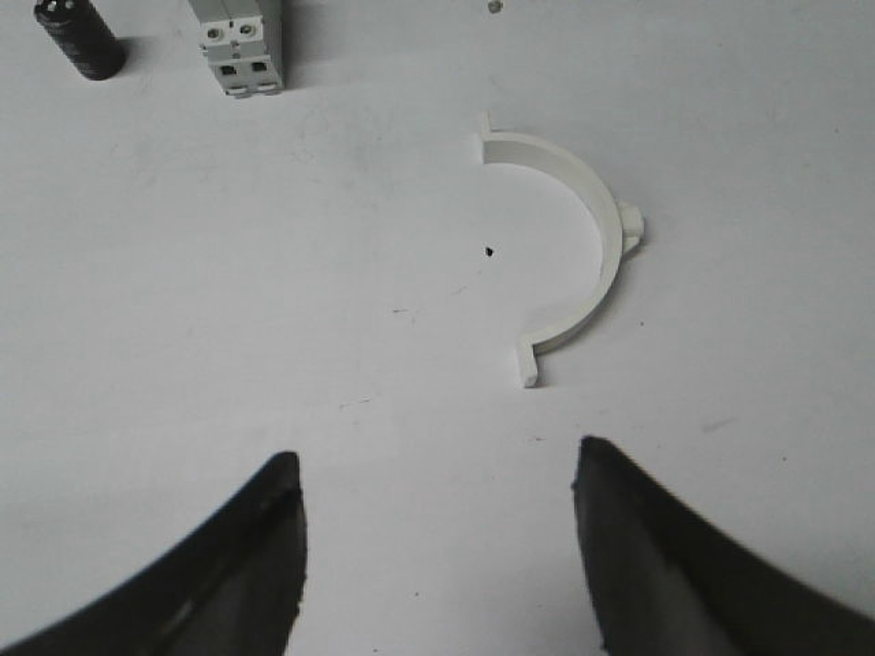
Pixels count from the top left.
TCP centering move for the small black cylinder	left: 0.202 m / up: 0.088 m
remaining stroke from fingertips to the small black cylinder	0.306 m
